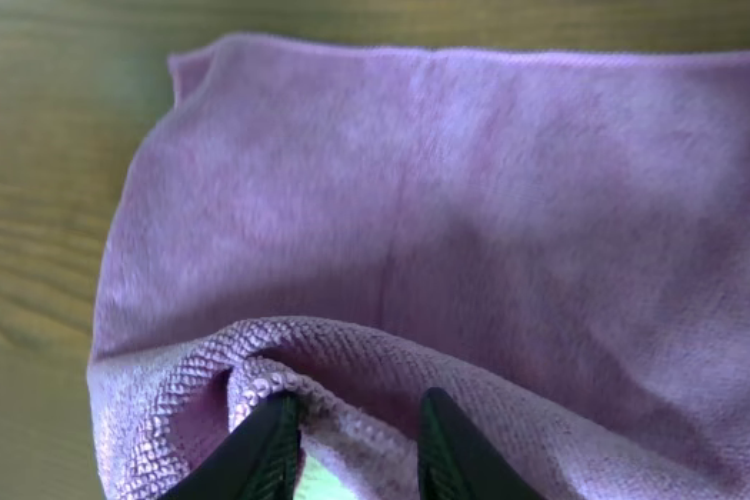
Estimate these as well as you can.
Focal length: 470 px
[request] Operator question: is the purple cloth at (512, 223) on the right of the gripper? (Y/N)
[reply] Y
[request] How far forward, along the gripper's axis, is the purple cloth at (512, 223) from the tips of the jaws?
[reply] 10.9 centimetres
